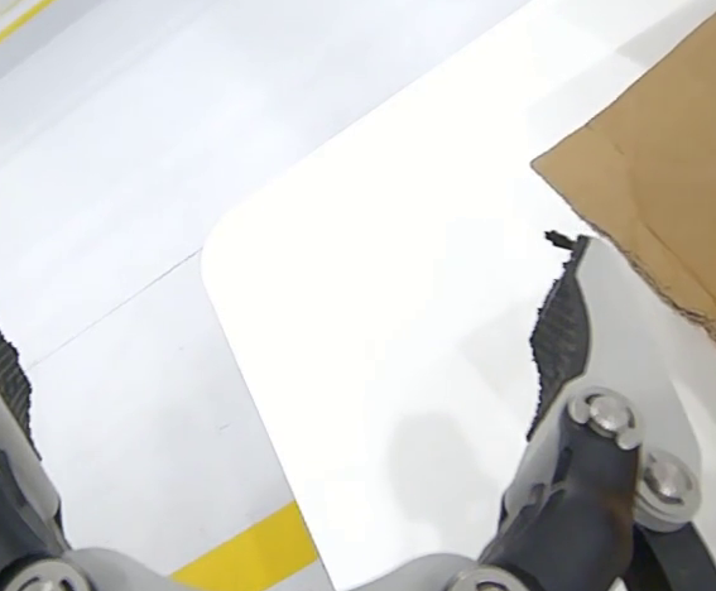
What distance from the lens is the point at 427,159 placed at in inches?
16.13

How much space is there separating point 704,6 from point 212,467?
107.9 cm

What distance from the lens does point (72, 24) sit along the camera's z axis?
2.058m

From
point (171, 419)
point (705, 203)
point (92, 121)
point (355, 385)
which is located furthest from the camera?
point (92, 121)

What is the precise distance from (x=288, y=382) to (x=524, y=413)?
13.1 cm

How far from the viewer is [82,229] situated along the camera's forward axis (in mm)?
1565

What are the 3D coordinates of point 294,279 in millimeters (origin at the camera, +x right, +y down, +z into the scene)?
(-41, -10, 400)

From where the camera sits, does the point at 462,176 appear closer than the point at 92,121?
Yes

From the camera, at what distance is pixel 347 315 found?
0.376m

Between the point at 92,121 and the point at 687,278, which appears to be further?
the point at 92,121

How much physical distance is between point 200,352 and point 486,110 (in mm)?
1021

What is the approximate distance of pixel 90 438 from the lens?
1.300m

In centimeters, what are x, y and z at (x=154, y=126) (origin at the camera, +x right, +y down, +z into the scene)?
(-57.7, -47.8, 163.6)

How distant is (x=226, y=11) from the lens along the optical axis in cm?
175.3

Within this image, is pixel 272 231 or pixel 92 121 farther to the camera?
pixel 92 121

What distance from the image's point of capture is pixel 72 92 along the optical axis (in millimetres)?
1860

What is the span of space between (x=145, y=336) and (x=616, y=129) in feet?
4.210

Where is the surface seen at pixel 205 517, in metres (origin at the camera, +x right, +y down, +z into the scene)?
(-0.286, 0.415, 1.162)

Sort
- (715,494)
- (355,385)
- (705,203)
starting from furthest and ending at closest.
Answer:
(355,385) > (715,494) > (705,203)

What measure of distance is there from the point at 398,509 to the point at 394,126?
250mm

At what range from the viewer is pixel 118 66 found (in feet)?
6.005

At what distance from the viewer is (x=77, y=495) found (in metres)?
1.255

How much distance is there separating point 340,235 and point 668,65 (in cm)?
22.3
